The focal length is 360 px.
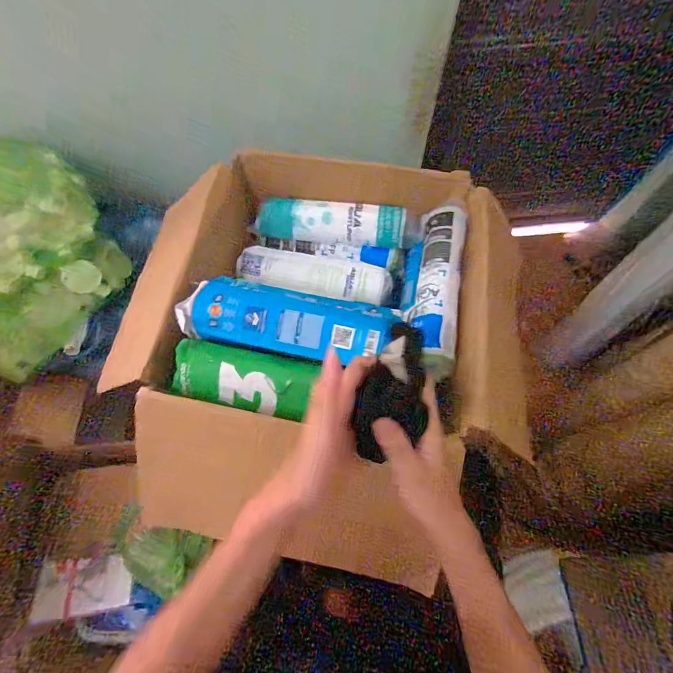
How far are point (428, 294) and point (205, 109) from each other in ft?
2.428

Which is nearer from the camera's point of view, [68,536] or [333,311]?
[333,311]

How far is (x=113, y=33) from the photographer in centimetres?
70.8

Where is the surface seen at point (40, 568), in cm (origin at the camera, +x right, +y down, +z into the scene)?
(-55.6, 43.5, 67.4)

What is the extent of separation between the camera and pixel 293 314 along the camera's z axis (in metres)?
0.453

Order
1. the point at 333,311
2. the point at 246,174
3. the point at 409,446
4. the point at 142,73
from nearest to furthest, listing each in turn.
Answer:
the point at 409,446, the point at 333,311, the point at 246,174, the point at 142,73

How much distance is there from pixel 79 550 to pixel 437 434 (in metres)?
0.816

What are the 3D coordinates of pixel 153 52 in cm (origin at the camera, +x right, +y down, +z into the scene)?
(-38.5, -59.8, 75.8)

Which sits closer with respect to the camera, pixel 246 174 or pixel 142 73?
pixel 246 174

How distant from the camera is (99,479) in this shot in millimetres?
777

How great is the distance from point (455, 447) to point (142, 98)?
932 millimetres

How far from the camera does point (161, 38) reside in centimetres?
75.2

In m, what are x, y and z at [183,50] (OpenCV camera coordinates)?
(-0.333, -0.622, 0.781)

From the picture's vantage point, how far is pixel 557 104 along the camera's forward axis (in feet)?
1.684

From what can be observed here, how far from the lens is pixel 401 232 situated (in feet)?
2.077

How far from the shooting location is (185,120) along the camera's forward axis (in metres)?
0.850

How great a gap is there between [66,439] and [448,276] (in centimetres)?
81.6

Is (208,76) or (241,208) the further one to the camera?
(208,76)

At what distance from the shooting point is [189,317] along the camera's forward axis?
17.99 inches

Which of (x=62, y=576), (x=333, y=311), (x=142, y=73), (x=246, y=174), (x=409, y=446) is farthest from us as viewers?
(x=142, y=73)

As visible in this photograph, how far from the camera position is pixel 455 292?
1.739 ft

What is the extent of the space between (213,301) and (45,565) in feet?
2.149

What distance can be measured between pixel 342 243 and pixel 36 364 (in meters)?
0.652
